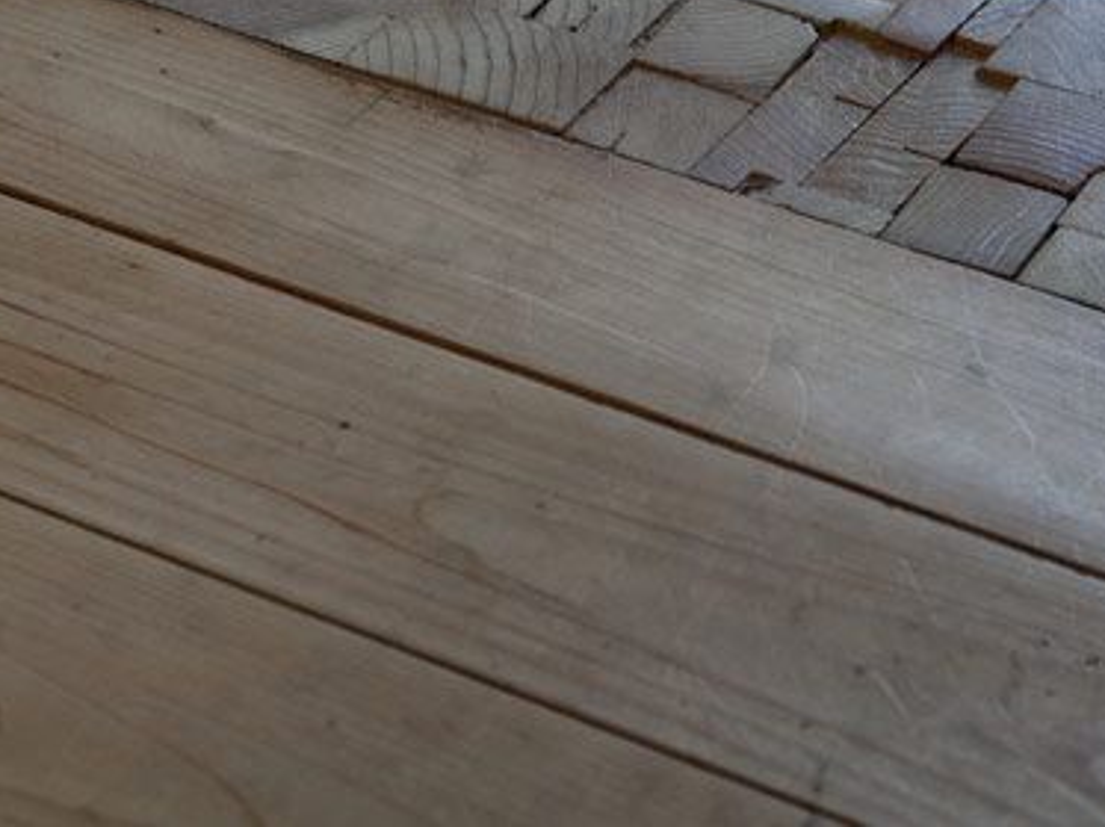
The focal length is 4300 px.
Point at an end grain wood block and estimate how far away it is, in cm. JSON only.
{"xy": [494, 63], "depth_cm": 202.7}
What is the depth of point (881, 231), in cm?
192.5
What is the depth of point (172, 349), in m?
1.852
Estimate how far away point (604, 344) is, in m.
1.858
